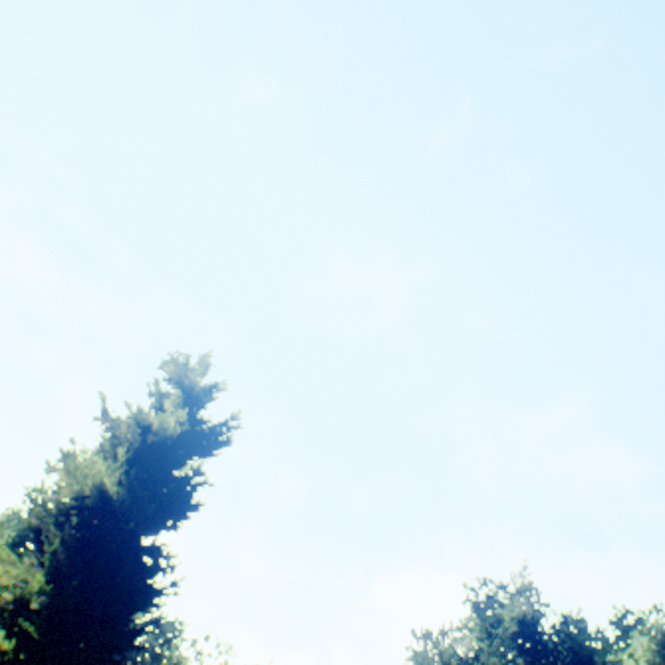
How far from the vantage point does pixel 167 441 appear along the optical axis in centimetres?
2135

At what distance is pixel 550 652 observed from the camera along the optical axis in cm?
4029

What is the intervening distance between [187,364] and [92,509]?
20.7 feet

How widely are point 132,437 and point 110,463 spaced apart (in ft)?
5.63

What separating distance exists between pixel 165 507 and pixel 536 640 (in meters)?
32.5

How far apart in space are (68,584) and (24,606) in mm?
1250

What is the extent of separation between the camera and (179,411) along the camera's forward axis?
2074 centimetres

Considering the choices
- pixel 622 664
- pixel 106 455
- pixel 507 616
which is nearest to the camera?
pixel 106 455

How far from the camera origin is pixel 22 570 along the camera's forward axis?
1949 cm

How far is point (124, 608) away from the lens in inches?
729

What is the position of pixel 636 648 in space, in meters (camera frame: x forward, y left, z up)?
(37.53, -17.42, -17.58)

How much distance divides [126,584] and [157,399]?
19.9 ft

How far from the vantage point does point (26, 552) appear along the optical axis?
2095 cm

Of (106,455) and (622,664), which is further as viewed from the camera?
(622,664)

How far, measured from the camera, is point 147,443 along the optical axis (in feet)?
68.8

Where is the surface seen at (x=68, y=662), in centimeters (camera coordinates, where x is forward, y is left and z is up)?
(1766, 662, -816)

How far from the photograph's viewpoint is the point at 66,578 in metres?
20.0

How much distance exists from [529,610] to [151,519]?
30032 mm

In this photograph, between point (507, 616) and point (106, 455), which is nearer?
point (106, 455)

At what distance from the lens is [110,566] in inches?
763

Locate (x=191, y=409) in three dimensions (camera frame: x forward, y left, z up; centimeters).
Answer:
(2255, 475, -244)

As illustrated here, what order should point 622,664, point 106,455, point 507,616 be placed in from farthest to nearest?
point 507,616
point 622,664
point 106,455
